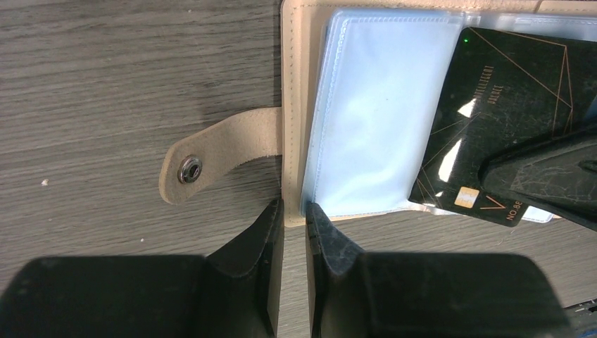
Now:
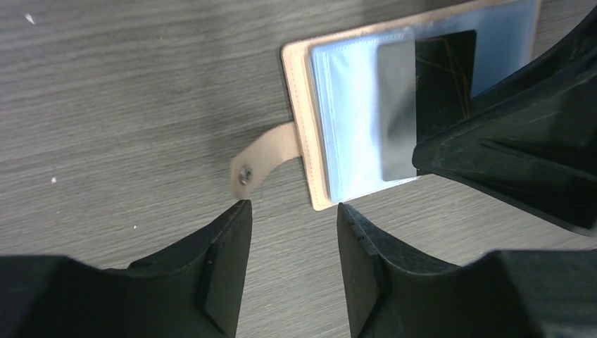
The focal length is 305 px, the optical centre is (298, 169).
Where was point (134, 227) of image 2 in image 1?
[142, 240]
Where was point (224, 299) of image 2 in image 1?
on the gripper
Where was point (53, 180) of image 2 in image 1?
[44, 183]
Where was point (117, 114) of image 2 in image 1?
[126, 107]
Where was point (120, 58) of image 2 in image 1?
[133, 34]
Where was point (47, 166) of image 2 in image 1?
[36, 166]
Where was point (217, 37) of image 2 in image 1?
[264, 15]
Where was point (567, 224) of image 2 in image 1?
moved
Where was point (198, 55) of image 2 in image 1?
[236, 38]
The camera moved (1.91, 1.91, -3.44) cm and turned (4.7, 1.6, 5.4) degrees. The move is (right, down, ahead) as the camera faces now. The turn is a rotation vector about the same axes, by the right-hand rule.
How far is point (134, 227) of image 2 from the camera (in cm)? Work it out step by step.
Match in image 1: (142, 240)
Lens distortion: small
With the camera's turn undone = (142, 240) rotated by (-4.7, -1.6, -5.4) degrees = (136, 284)
Parallax in y = 284 − 227 = 57 px
Pixels from centre = 284 − 169 = 115 px
Depth = (focal length × move down − pixels from centre × move ahead) / parallax = (305 × 1.91 − 115 × (-3.44)) / 57 = (582.55 − (-395.6)) / 57 = 978.15 / 57 = 17.2 cm
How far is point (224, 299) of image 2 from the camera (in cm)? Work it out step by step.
Match in image 1: it moves with the camera, so can't triangulate
Depth ≈ 9.4 cm
